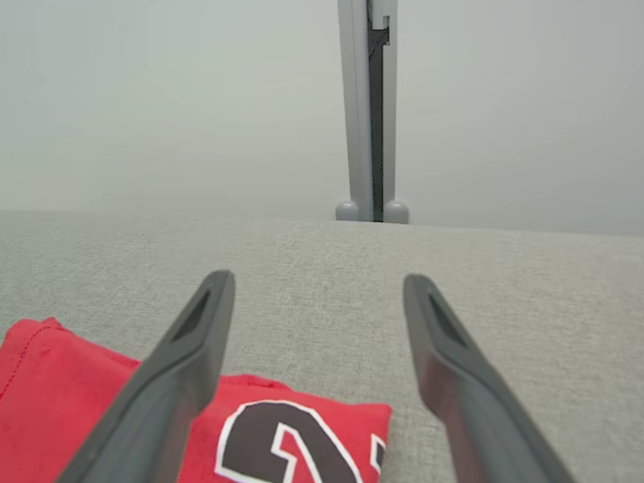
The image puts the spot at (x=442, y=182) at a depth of 65 centimetres.
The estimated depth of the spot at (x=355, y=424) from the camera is 17 centimetres.
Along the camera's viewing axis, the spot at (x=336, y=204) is 71 centimetres out.
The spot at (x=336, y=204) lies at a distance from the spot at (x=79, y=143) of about 46 centimetres.
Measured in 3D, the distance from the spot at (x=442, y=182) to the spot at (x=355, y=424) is 54 centimetres.
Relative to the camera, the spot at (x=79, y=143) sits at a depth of 76 centimetres.
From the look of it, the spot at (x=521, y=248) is 34 centimetres from the camera.
